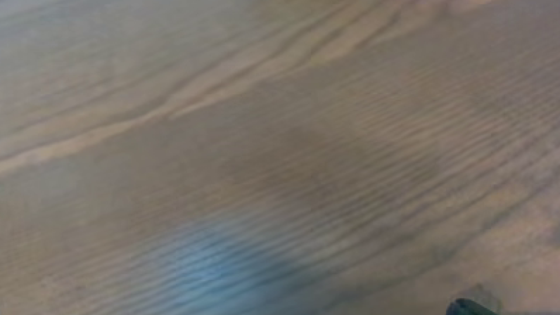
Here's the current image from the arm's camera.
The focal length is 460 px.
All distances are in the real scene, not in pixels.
Next, the distance between the point at 459,276 and the point at 465,17. Round it. Use a full sentence.
The point at 465,17 lies at a distance from the point at 459,276 of about 21 cm.
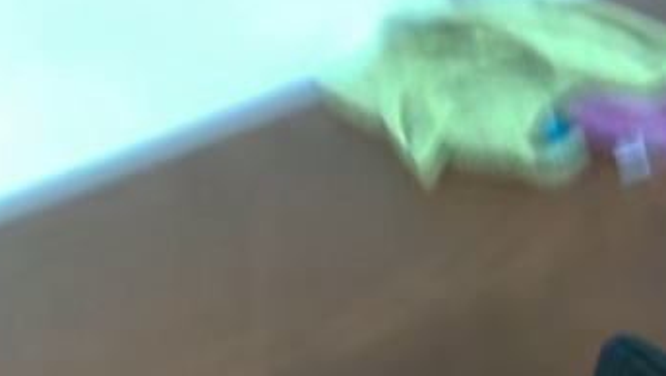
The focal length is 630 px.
Next, the distance between the point at 14,243 and the point at 341,2. Round it. Use a full sentence.
The point at 341,2 lies at a distance from the point at 14,243 of about 40 cm.
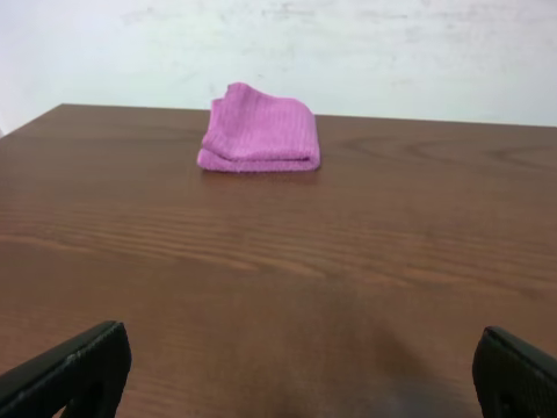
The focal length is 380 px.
Next, the distance between the point at 392,383 and the point at 196,337. Round it. Use a full sentence.
The point at 196,337 lies at a distance from the point at 392,383 of about 14 cm.
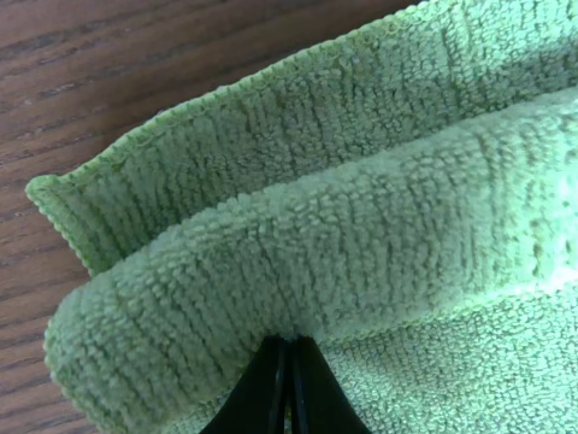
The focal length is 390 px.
Next, the distance between the point at 422,236 and the point at 566,251. Round it. Use a full sentence.
The point at 566,251 lies at a distance from the point at 422,236 of about 3 cm.
